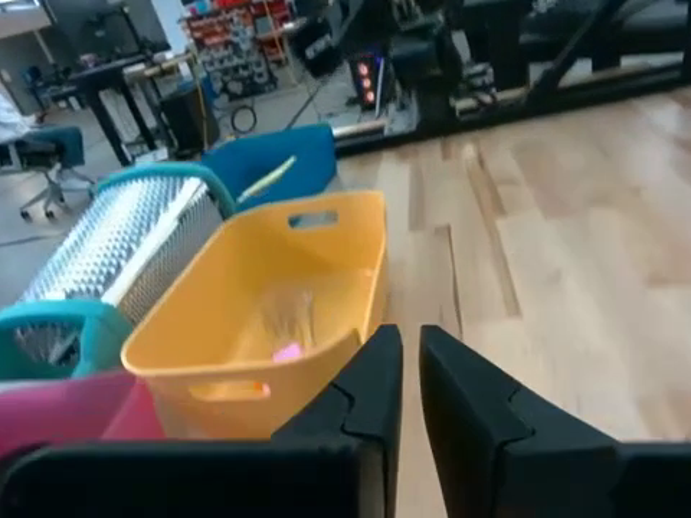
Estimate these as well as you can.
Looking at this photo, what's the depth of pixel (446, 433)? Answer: ~8.1 cm.
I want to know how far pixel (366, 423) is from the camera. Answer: ~6.2 cm.
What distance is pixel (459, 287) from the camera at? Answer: ~43.0 cm.
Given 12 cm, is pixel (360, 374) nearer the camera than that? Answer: Yep.
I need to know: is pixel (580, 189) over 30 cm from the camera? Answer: Yep.
